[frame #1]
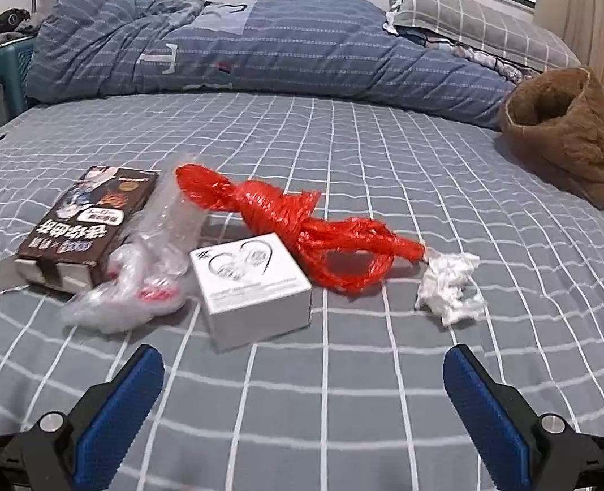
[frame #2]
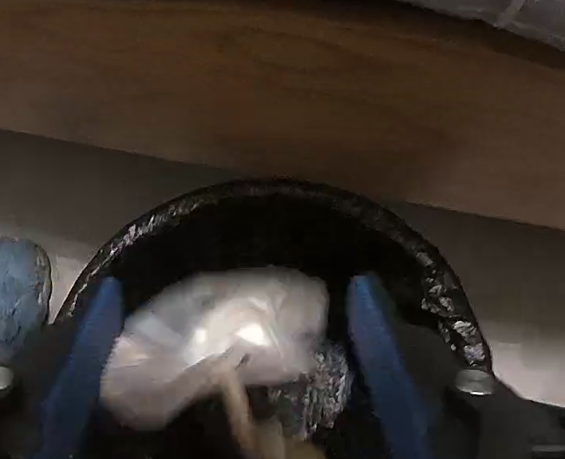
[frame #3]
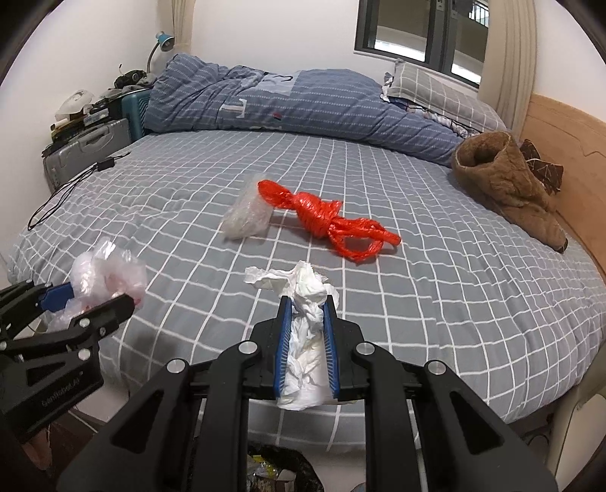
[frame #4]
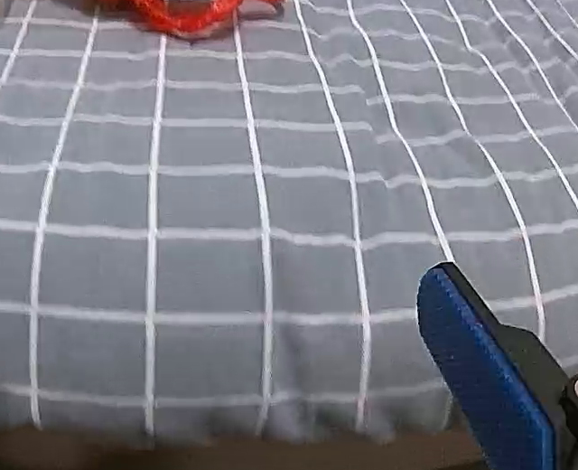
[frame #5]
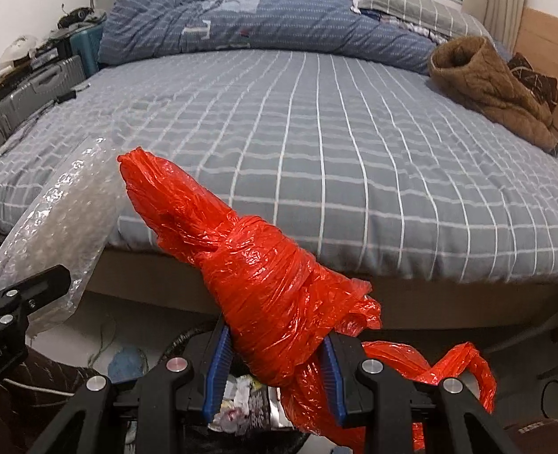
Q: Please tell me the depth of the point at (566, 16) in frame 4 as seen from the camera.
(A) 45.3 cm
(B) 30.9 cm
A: A
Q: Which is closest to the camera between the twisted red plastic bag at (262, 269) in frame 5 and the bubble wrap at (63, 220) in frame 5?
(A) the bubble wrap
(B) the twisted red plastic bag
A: B
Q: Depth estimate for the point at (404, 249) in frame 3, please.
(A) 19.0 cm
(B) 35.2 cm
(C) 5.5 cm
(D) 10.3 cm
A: B
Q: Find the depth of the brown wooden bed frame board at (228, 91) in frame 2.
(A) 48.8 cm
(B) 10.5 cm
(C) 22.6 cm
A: C
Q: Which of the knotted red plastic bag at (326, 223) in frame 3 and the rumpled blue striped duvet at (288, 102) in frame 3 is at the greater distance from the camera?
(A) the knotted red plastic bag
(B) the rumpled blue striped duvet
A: B
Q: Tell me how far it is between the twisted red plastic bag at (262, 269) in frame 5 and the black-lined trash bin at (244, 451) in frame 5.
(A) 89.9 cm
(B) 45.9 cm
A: B
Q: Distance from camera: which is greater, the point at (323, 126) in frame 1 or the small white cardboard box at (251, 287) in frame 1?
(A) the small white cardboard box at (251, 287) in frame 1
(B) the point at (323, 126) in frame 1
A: B
